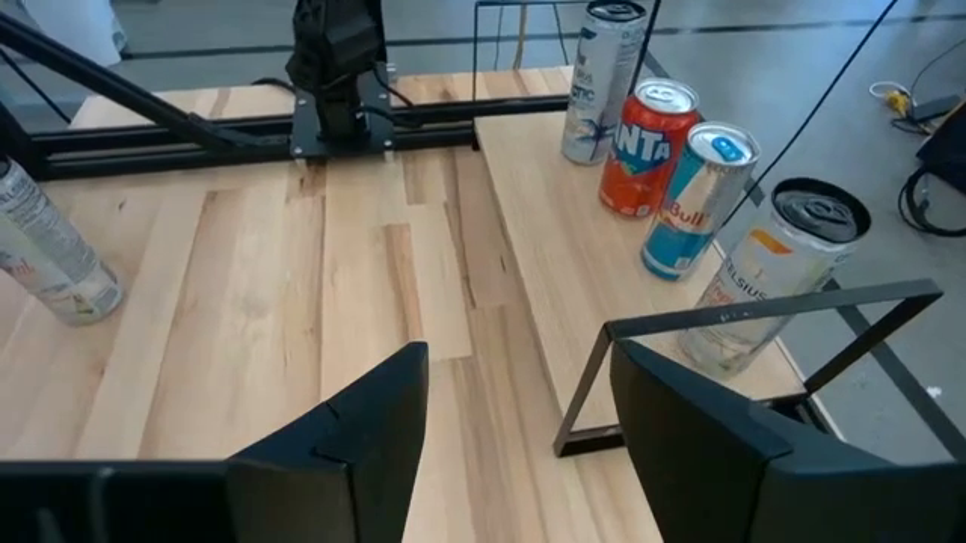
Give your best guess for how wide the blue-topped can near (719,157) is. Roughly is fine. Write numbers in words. five centimetres
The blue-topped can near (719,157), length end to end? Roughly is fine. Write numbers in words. fourteen centimetres
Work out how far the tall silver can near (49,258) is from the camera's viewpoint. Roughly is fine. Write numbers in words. thirty-nine centimetres
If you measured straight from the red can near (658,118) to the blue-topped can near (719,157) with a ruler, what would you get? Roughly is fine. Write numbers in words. eight centimetres
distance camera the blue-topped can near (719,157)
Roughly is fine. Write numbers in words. thirty-five centimetres
